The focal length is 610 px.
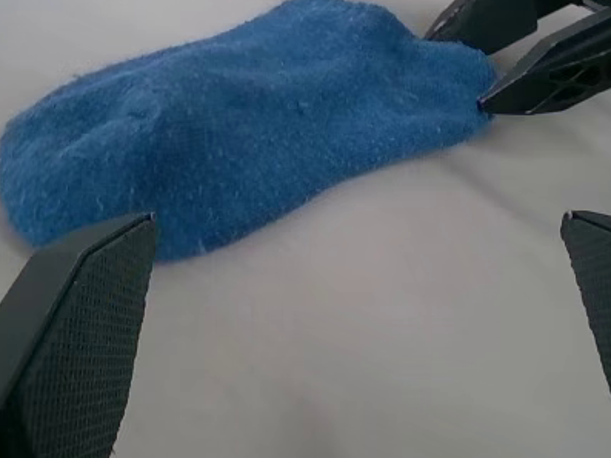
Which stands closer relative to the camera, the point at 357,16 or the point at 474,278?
the point at 474,278

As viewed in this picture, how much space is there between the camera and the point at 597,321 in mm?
94

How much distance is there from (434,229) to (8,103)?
0.419 feet

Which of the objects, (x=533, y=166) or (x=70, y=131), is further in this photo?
(x=533, y=166)

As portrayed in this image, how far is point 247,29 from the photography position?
214 mm

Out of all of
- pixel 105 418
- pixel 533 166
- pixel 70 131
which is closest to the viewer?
pixel 105 418

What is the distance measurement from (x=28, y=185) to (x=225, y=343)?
0.062 metres

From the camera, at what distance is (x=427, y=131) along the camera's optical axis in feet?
0.651

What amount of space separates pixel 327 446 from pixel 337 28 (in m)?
0.143

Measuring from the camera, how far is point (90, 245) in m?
0.080

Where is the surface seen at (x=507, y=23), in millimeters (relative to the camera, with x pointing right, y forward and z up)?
(81, 236, 82)

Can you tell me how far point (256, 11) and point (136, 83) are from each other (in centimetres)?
7.8

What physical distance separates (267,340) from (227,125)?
63mm

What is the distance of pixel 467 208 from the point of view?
189 millimetres

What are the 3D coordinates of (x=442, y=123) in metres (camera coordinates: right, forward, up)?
(0.046, 0.202, 0.036)

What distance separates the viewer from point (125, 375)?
0.087m

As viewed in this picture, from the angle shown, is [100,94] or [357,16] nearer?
[100,94]

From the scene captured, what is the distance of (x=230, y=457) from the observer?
0.417 feet

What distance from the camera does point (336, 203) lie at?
0.177 m

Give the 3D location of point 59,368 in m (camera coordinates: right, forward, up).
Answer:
(-0.027, 0.067, -0.015)

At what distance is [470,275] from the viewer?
0.173 meters

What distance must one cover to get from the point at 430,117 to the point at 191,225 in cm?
9.3

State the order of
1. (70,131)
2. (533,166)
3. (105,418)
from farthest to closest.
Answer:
(533,166) > (70,131) > (105,418)
